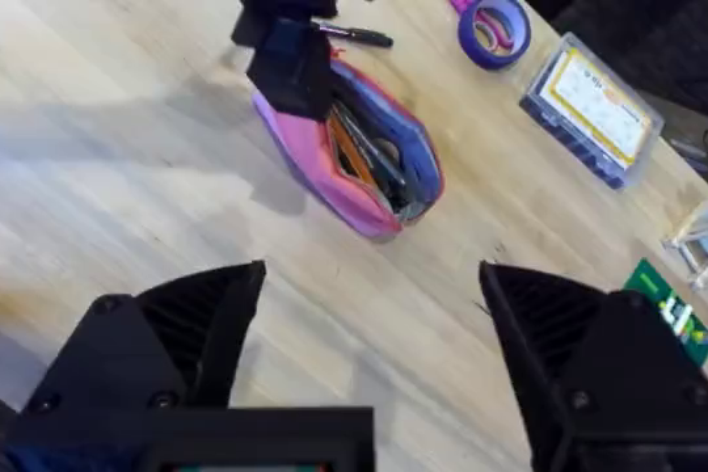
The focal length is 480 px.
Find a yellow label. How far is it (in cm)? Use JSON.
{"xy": [593, 106], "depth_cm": 64.8}
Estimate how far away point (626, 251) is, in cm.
66.1
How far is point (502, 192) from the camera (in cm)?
61.1
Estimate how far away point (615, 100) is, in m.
0.67
